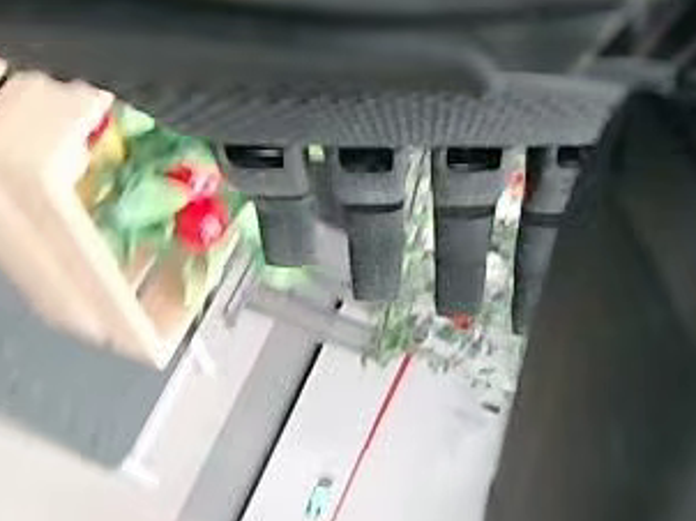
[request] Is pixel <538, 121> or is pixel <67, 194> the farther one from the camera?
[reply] Pixel <67, 194>.
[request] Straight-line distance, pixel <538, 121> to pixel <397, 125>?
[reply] About 0.016 metres.
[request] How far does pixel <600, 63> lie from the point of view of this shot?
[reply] About 0.059 metres.
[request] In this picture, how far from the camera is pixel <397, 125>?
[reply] About 0.083 metres.
